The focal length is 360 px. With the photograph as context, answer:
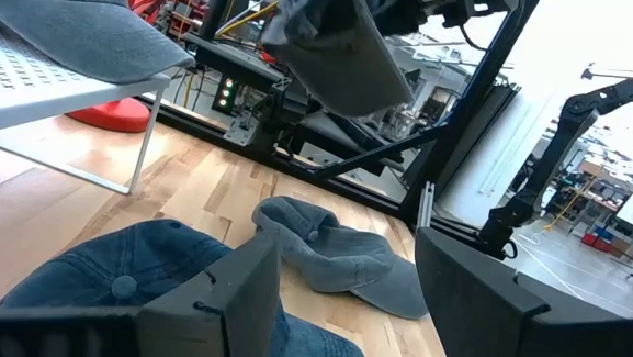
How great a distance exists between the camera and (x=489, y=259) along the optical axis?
0.082 metres

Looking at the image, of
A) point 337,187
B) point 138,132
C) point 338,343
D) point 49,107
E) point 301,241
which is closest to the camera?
point 49,107

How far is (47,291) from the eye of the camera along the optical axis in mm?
237

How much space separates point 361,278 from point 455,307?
39.7cm

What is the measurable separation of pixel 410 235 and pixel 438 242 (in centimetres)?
82.2

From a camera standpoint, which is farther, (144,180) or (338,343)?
(144,180)

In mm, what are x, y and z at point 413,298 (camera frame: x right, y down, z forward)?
(134, 167, 492)

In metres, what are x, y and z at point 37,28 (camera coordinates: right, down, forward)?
(-0.212, -0.115, 0.268)

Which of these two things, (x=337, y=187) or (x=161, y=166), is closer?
(x=161, y=166)

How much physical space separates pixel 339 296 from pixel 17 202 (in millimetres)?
382

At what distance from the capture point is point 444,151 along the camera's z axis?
35.07 inches

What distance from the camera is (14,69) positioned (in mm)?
238

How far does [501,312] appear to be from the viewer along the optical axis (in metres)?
0.064

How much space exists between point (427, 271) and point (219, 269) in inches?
2.17

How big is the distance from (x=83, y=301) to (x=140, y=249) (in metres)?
0.061

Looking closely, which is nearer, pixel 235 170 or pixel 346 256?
pixel 346 256

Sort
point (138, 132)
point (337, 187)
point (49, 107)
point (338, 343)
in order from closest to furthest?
1. point (49, 107)
2. point (338, 343)
3. point (138, 132)
4. point (337, 187)

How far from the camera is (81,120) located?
587 mm

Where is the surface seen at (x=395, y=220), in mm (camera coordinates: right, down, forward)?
(208, 110, 937)

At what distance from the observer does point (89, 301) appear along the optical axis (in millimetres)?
247

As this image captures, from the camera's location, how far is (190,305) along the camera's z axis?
0.061 m

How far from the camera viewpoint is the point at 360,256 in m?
0.480

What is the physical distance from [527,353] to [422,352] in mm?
434
